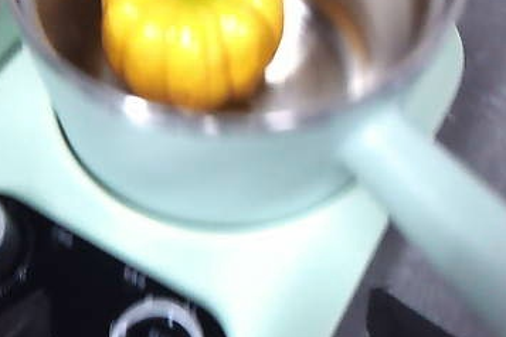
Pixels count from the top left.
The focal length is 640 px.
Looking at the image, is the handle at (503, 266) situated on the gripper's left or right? Right.
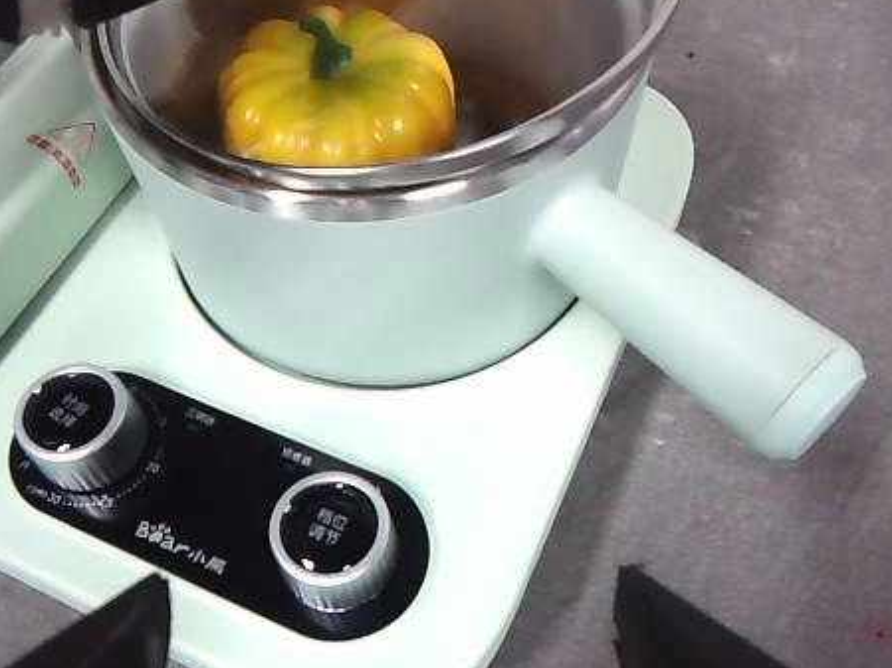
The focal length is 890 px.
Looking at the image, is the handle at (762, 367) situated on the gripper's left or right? Right.
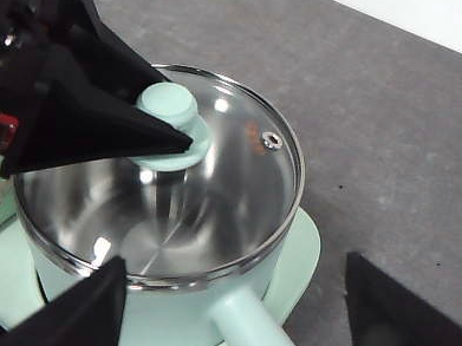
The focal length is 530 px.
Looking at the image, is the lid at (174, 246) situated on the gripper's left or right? Left.
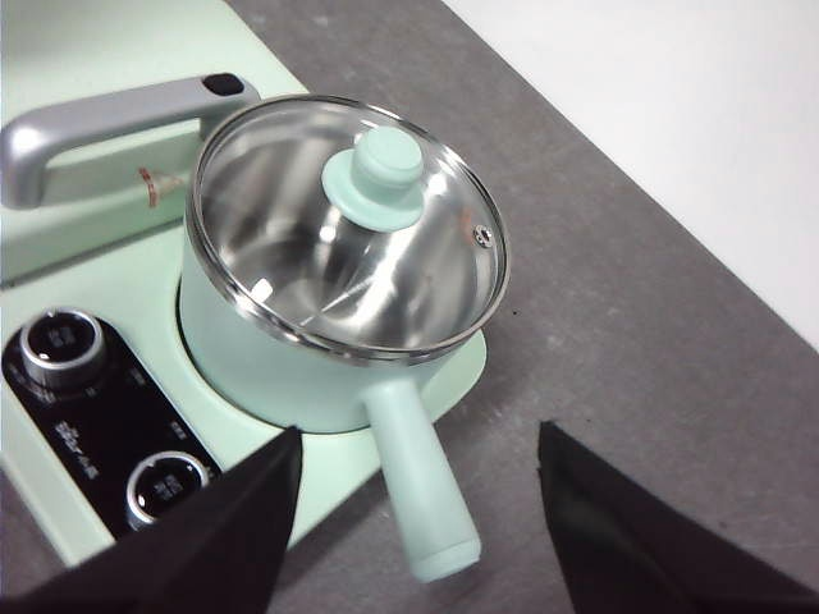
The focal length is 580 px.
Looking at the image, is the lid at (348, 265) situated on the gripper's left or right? Left.
